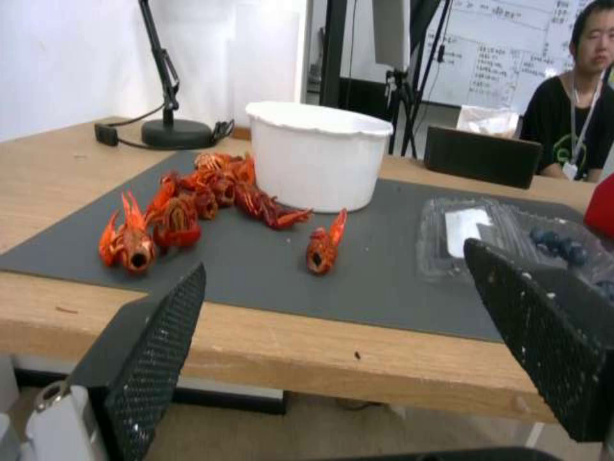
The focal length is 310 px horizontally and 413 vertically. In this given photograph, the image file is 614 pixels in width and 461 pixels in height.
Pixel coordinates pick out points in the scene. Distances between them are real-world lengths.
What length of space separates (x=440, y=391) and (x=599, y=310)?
159 millimetres

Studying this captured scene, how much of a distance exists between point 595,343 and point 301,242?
29.9 centimetres

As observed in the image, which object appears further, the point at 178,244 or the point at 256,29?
the point at 256,29

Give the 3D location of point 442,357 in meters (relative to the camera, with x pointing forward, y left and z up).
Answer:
(0.233, -0.102, -0.069)

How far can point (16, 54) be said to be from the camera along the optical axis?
0.775 meters

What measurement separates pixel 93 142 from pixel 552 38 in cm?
290.4

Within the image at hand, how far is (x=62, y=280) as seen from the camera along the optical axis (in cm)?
26.0

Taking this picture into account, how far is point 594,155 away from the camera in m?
1.716

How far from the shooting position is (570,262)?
36.9cm

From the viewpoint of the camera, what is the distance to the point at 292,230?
380mm

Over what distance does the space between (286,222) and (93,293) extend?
0.649ft

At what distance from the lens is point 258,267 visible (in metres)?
0.306

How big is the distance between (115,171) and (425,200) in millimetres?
509

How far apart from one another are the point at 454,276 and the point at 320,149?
189mm

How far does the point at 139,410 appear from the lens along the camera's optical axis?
74 mm

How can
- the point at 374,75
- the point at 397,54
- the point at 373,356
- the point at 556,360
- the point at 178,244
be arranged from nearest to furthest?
the point at 556,360 < the point at 373,356 < the point at 178,244 < the point at 397,54 < the point at 374,75

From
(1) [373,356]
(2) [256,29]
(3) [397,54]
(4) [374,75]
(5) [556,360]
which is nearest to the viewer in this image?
(5) [556,360]

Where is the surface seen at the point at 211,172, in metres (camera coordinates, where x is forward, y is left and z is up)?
(0.417, 0.127, 0.062)

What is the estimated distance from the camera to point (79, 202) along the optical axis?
0.385m

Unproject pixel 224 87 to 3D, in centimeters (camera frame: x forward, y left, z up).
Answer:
(79.0, 20.8, 27.9)

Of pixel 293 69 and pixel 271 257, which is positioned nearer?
pixel 271 257

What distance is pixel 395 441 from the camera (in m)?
1.092
